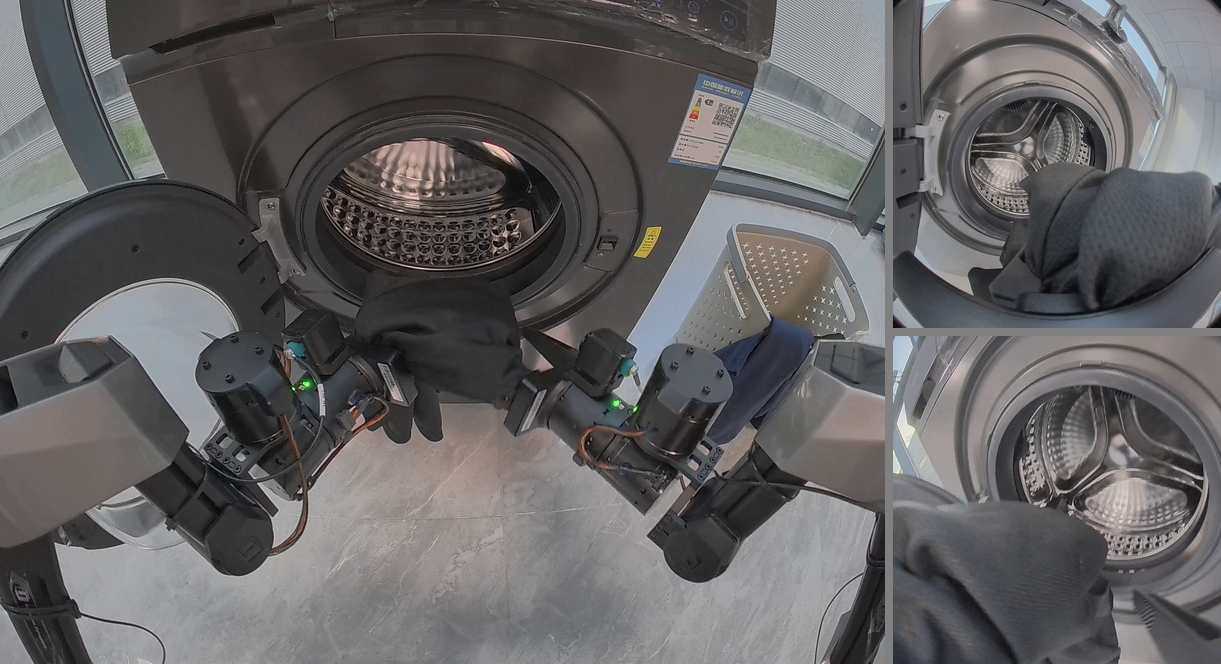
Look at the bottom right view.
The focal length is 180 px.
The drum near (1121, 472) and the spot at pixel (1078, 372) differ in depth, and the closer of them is the spot at pixel (1078, 372).
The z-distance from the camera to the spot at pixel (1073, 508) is 24.3 inches.
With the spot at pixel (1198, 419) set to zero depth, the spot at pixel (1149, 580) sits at 4.6 inches.
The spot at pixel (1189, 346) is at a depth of 3.8 inches.
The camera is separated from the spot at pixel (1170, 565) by 9.0 inches.
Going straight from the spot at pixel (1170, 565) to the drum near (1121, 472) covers 11.6 inches.
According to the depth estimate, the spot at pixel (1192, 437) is 5.1 inches from the camera.
